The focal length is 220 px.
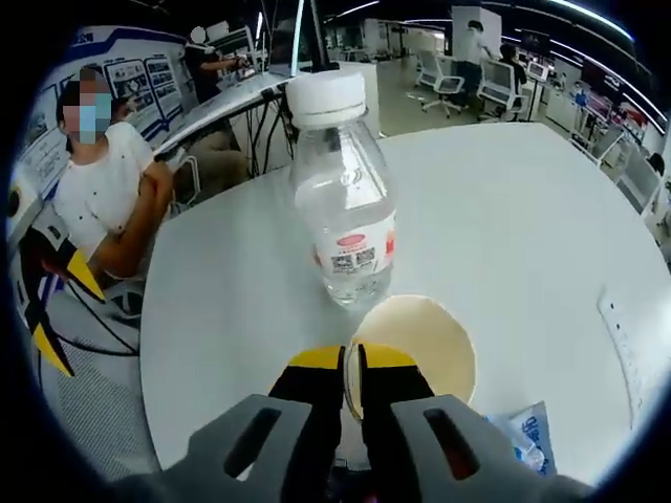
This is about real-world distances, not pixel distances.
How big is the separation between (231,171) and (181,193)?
35.6 centimetres

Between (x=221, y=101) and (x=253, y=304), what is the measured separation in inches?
13.19

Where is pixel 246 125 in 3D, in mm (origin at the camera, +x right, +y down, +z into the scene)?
(-703, -849, 1292)

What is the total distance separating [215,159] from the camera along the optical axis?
3.553ft

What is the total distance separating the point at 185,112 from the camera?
246.0cm

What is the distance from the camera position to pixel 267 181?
33.7cm

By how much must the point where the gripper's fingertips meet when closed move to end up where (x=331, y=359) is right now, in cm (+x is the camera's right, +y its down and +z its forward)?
(-1.7, -0.6, -4.2)

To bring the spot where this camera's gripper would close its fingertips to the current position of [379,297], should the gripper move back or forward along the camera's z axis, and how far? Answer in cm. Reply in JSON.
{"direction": "forward", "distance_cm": 6.0}

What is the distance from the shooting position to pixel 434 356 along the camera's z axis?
0.102m

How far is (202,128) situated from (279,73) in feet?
0.547

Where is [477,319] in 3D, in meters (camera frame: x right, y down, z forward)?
(0.119, 0.067, 0.167)

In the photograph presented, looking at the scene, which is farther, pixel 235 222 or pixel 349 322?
pixel 235 222

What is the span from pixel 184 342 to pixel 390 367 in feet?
0.760

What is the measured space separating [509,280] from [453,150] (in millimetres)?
264

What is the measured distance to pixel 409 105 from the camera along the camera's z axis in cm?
249.3

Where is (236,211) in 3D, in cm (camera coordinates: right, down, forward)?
(-16.5, -5.1, 30.2)

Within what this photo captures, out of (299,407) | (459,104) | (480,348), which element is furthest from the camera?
(459,104)

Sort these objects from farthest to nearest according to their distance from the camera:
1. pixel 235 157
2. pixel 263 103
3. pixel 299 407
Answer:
pixel 235 157, pixel 263 103, pixel 299 407

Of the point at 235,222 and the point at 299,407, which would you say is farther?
the point at 235,222

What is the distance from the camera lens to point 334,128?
7.9 cm

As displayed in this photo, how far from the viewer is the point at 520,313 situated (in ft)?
0.522

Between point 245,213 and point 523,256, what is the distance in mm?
370

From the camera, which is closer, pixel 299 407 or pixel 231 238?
pixel 299 407

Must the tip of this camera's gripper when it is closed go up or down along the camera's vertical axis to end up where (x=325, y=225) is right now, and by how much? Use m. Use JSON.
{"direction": "up", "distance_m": 0.064}

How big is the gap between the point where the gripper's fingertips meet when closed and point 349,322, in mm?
59

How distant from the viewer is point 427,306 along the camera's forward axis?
0.375ft

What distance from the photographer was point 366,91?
56.88 inches
